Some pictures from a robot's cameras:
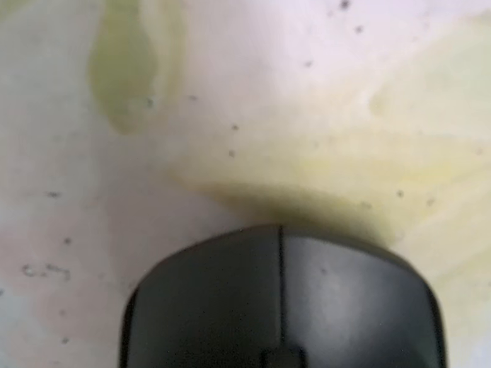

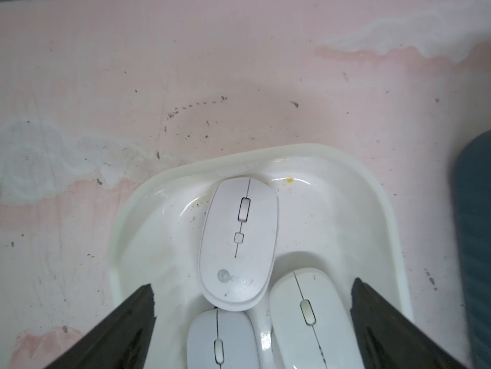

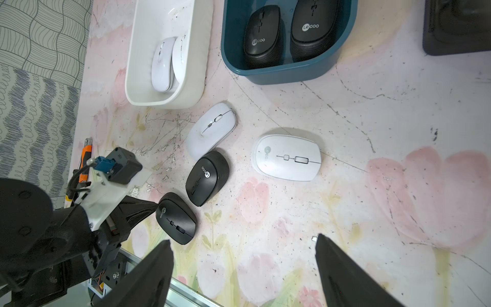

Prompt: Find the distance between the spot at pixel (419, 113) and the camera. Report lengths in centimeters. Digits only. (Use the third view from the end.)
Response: 6.8

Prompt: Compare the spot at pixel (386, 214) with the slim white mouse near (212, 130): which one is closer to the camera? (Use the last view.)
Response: spot at pixel (386, 214)

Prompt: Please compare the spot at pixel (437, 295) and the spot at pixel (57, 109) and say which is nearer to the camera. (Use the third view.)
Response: spot at pixel (437, 295)

